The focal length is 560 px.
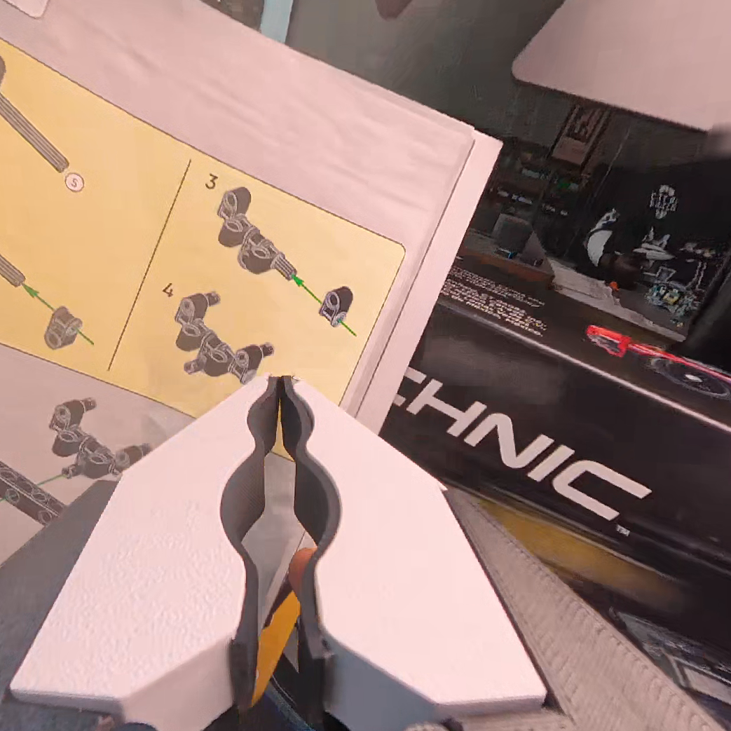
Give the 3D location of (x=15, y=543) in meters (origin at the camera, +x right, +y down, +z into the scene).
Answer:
(-0.096, 0.049, 0.136)

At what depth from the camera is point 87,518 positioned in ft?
0.264

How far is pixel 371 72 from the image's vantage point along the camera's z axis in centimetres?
17.9

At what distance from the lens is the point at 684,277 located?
2.001 m

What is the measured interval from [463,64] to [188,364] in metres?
0.111

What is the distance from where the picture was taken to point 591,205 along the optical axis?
2319mm

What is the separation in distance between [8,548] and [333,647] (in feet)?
0.383

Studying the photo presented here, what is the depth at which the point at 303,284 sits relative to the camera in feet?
0.522

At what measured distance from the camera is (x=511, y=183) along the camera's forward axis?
3059 millimetres

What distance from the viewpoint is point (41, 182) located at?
134 millimetres

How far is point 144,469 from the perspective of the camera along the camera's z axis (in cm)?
9.2

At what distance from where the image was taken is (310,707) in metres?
0.228

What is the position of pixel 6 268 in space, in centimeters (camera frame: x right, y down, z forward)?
(-9.0, -2.3, 13.1)

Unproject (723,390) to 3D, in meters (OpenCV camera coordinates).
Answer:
(0.092, 0.009, 0.166)
